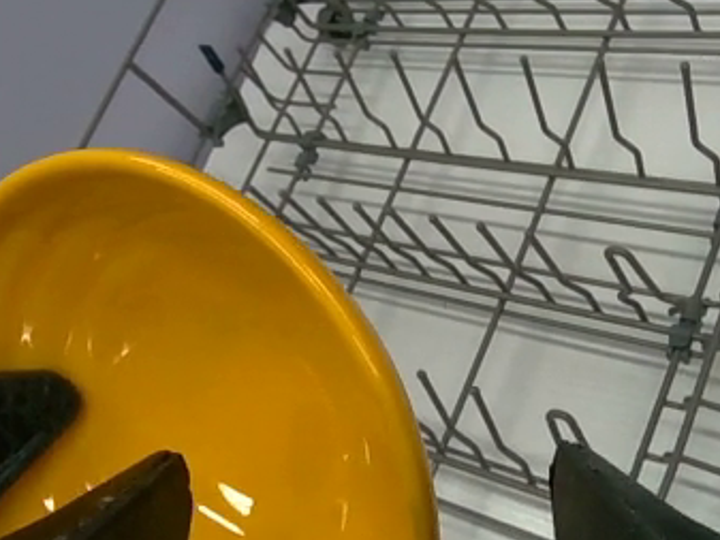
fingertip-to-yellow-orange bowl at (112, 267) distance = 2.9 inches
L/R of the dish rack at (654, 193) w.r.t. gripper = right
forward TCP travel left to the dish rack = 12.1 inches
